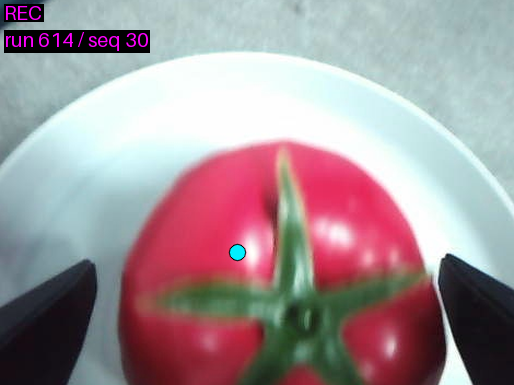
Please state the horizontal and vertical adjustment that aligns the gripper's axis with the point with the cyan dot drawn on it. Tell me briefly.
Approximately 0.007 metres to the left and 0.018 metres up.
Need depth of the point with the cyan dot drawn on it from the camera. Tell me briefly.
Somewhere near 0.098 metres.
